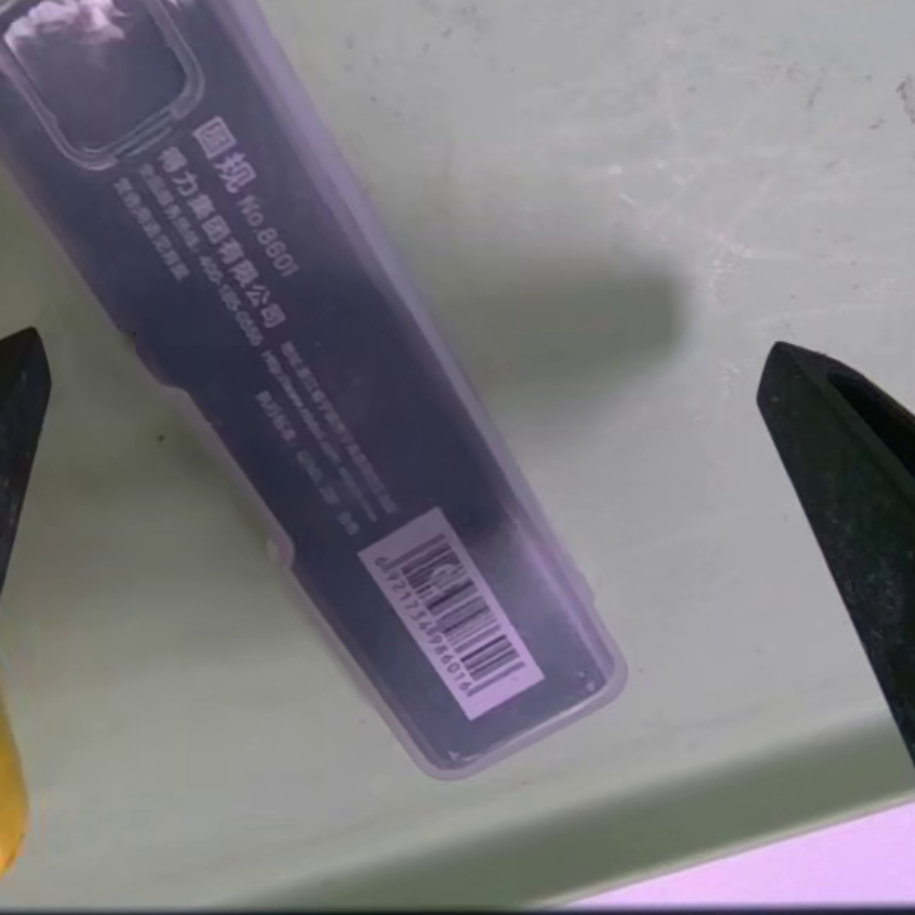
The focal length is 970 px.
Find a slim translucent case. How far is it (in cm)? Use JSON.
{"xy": [137, 106], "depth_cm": 11.0}
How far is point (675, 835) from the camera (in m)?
0.173
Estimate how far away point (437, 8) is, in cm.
12.3
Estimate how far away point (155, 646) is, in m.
0.151
